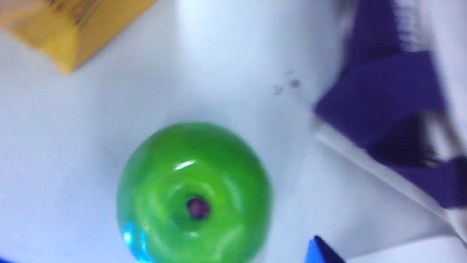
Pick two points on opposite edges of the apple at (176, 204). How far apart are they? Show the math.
Real size ~ 7.4 cm
Edges: (117, 204), (270, 204)
Size in the image = 270 - 117 = 153 px
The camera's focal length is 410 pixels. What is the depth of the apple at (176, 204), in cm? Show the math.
Distance from the camera = focal length * real size / size in the image = 410 * 7.4 / 153 = 19.8 cm
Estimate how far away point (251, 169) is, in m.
0.191
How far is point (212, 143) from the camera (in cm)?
19.3
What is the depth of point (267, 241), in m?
0.242
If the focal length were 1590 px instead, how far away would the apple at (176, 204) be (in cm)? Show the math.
Distance from the camera = focal length * real size / size in the image = 1590 * 7.4 / 153 = 76.9 cm
